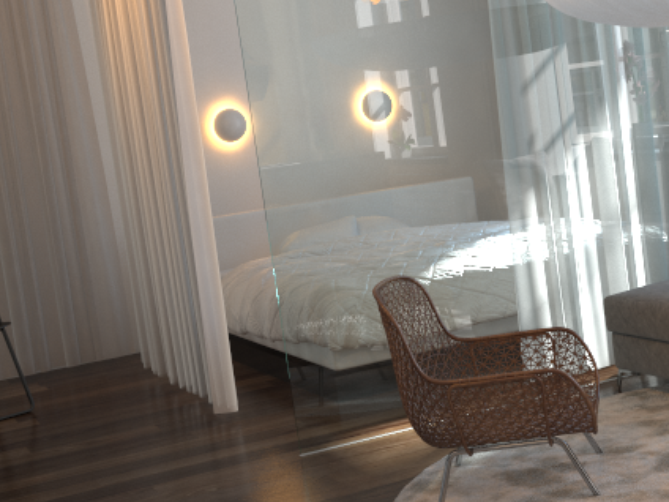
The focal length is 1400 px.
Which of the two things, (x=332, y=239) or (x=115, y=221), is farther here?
(x=115, y=221)

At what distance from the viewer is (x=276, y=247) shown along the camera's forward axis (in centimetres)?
536

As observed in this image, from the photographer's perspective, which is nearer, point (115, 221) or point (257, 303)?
point (257, 303)

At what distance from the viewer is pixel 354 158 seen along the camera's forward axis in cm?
546

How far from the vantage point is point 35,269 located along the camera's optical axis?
7.99 metres

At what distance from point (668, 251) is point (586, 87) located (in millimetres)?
819

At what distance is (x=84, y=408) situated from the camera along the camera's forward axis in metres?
7.07

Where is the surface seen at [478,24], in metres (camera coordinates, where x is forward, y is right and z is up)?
(5.61, 0.59, 0.92)

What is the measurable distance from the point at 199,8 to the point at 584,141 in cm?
349

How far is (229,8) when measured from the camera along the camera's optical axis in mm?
8655

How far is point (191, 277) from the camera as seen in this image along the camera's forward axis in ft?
21.0

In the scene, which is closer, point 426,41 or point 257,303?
point 426,41

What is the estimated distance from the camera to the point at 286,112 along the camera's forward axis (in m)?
5.35

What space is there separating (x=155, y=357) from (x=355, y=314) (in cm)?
214

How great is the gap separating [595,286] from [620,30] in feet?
3.59

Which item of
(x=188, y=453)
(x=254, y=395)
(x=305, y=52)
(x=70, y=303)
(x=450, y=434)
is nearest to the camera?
(x=450, y=434)

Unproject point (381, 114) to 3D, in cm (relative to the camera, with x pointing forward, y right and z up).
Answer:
(549, 19, 54)

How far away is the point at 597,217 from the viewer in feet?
19.2

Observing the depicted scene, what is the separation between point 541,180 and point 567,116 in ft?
0.97

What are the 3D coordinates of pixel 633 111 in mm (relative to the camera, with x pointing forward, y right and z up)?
(5894, 1282, 600)

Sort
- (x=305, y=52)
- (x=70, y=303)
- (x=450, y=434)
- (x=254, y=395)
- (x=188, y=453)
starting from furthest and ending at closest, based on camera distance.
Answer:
(x=70, y=303), (x=254, y=395), (x=188, y=453), (x=305, y=52), (x=450, y=434)

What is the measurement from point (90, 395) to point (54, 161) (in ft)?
4.65

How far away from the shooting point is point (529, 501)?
173 inches
